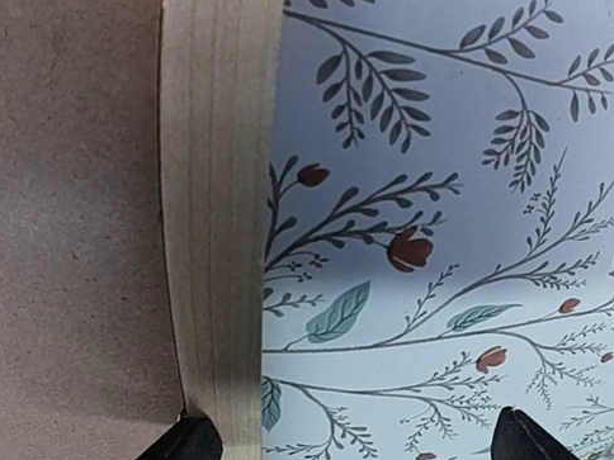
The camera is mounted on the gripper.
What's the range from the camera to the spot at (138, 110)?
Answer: around 2.6 inches
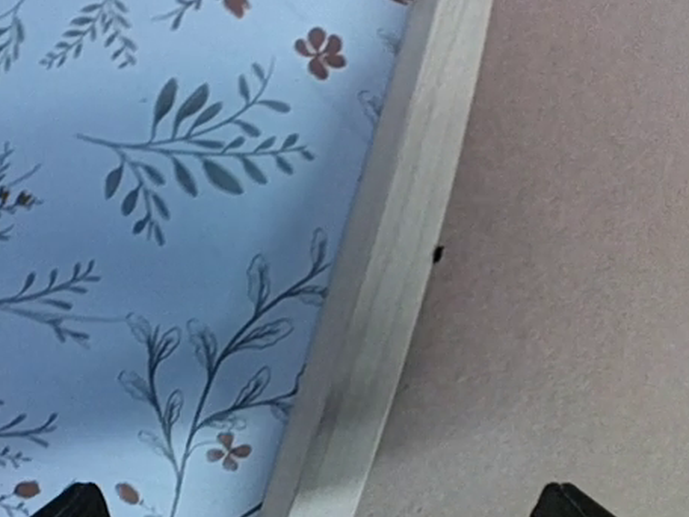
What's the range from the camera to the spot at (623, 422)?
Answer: around 6.5 inches
